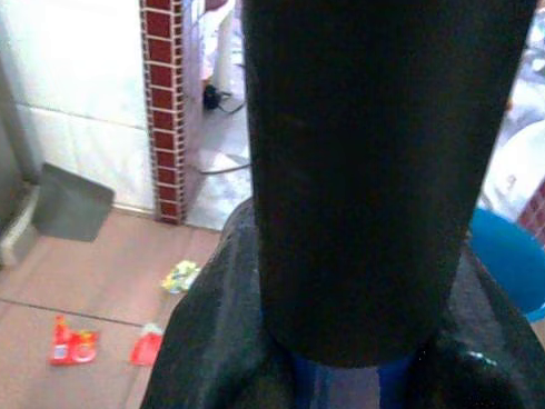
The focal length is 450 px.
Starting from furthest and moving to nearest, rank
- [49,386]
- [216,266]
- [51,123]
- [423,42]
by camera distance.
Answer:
[51,123] > [49,386] > [216,266] > [423,42]

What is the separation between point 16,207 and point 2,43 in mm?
330

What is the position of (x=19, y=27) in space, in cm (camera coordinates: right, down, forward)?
(-46.3, -32.5, 82.3)

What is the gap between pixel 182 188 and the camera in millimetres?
1022

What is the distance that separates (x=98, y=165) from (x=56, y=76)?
219mm

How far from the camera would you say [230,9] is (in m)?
1.315

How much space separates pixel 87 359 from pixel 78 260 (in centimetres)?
23.0

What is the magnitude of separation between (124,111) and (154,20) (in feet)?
0.726

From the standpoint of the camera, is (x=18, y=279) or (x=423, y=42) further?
(x=18, y=279)

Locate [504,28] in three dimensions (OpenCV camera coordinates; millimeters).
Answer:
(26, -20, 48)

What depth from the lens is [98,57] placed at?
0.831 m

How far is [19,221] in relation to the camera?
96.5 centimetres

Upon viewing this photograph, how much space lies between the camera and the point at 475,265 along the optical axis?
0.068m

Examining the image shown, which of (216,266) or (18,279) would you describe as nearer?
(216,266)

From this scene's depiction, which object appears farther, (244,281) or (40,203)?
(40,203)

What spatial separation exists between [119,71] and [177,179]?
258 millimetres

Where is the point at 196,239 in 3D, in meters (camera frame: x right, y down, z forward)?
(-0.177, 0.080, 1.068)

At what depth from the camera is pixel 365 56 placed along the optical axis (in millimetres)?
49

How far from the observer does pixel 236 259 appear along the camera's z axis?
6.8 centimetres

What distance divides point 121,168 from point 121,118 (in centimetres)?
13.9

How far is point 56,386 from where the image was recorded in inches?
32.23

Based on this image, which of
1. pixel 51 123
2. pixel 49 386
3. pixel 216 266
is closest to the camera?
pixel 216 266

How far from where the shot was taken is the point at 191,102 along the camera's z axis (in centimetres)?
94.3
